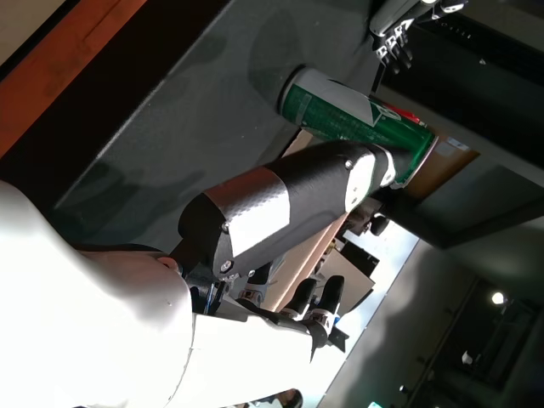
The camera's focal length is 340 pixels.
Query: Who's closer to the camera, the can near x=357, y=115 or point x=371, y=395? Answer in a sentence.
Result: The can near x=357, y=115 is closer to the camera.
